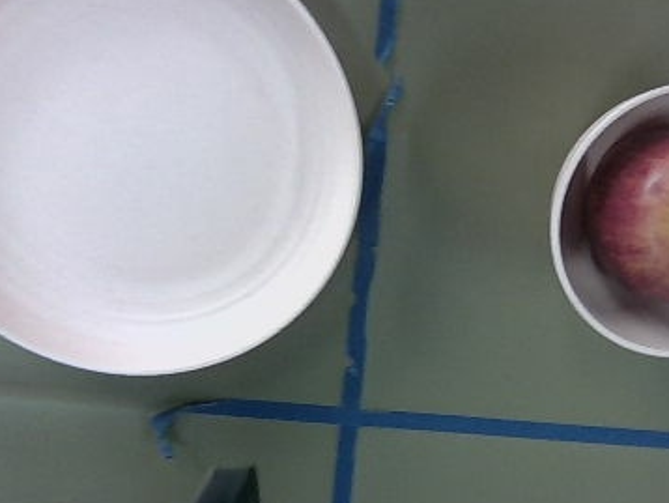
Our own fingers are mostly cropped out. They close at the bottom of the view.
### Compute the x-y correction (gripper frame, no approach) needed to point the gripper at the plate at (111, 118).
16.6 cm left, 5.9 cm up.

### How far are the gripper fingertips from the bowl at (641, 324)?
24.5 cm.

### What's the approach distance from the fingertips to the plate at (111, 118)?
23.3 cm.

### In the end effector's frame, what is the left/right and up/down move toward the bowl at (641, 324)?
6.7 cm right, 3.2 cm down.

